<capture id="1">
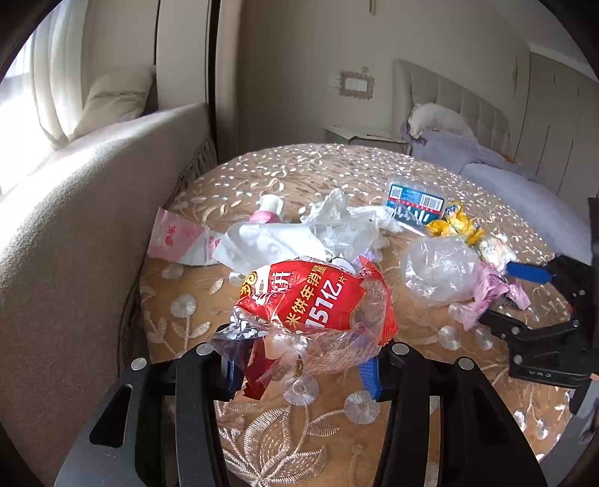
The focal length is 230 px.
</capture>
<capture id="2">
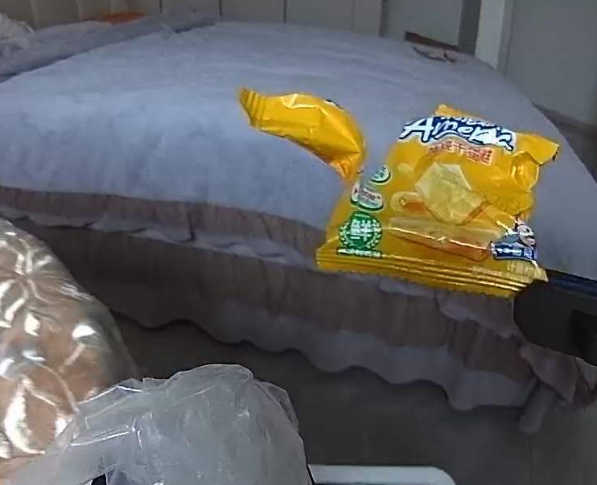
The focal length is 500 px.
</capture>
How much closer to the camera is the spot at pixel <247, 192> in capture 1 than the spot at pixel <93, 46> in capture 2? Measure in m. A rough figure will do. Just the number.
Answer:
1.06
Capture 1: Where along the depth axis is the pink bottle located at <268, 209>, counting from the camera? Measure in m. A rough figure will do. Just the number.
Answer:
0.23
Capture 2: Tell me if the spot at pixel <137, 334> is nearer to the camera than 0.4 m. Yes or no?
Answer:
no
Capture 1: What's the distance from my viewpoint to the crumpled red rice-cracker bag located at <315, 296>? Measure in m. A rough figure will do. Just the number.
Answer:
0.08
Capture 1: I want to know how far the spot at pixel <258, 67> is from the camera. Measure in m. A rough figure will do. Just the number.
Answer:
1.07
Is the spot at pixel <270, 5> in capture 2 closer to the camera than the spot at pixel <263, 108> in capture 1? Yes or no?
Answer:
no
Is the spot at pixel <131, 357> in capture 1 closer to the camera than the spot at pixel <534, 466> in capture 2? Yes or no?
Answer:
yes
